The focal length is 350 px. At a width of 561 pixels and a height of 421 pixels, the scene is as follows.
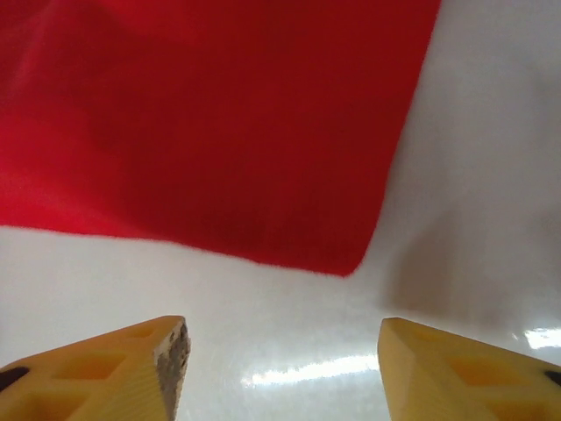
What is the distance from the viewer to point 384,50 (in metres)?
0.09

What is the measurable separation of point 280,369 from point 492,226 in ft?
0.26

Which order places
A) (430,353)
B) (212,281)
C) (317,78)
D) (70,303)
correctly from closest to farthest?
(430,353) < (317,78) < (212,281) < (70,303)

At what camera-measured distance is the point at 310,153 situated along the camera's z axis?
0.10 meters

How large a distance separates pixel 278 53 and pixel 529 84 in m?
0.06

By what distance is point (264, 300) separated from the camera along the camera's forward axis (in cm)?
11.3

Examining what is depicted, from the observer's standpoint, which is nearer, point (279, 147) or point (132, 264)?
point (279, 147)

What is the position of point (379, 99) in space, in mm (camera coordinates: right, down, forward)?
(26, -28, 88)

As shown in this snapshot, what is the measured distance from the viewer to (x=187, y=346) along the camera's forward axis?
96 mm

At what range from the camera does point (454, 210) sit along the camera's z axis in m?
0.09

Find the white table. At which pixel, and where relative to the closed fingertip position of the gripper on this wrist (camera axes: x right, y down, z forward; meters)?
[473,175], offset (0.048, -0.042, -0.008)

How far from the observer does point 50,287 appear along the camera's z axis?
5.53 inches

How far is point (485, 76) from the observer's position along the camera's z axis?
0.08m

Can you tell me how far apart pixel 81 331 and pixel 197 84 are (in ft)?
0.37

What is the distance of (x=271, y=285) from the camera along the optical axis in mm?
111

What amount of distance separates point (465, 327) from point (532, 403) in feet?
0.13

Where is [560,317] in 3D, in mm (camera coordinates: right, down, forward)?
(73, 28, 88)
